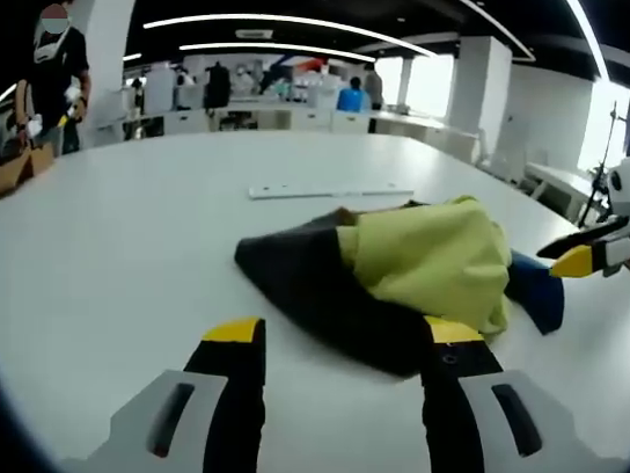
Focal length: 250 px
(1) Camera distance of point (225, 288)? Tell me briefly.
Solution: Approximately 197 mm.
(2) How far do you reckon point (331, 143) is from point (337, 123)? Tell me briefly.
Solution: Somewhere around 1637 mm.
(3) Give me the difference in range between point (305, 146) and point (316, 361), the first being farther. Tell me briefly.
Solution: 495 mm farther.
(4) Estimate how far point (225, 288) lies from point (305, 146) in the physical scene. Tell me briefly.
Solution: I'd say 533 mm.
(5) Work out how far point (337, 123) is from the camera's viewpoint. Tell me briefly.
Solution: The depth is 2142 mm.
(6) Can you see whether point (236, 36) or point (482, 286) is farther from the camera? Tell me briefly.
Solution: Point (236, 36) is deeper.
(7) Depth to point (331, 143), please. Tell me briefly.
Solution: Approximately 710 mm.
